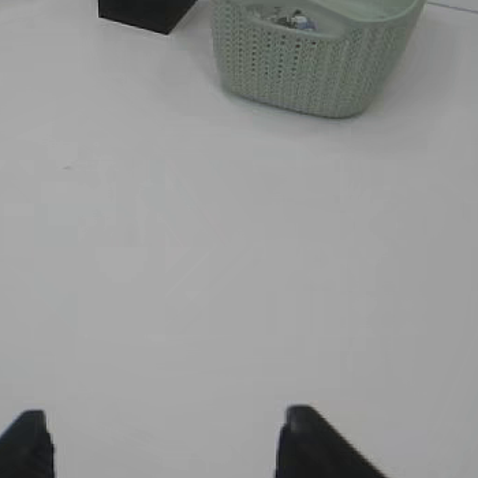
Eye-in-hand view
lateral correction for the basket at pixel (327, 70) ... Right: 12.7 cm
